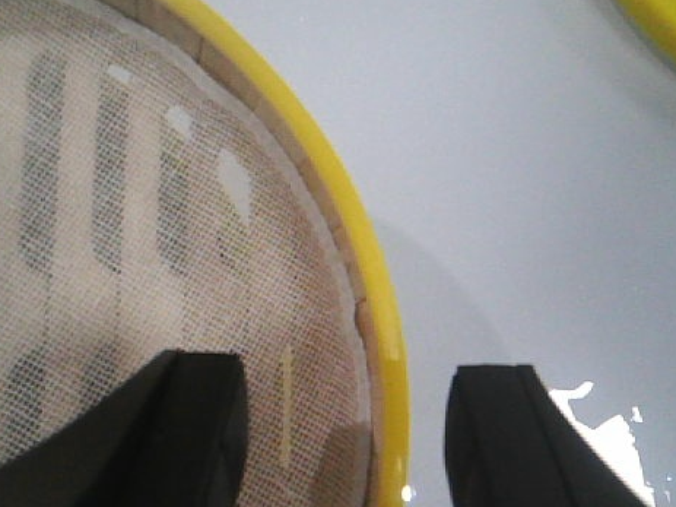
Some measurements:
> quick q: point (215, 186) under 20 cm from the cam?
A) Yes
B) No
A
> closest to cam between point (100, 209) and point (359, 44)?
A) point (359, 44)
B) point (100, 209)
B
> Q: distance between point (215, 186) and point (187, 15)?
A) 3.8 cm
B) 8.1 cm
A
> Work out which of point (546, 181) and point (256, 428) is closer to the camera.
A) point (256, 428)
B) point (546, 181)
A
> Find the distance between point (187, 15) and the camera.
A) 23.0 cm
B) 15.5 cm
B
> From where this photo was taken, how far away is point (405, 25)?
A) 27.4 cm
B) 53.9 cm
A
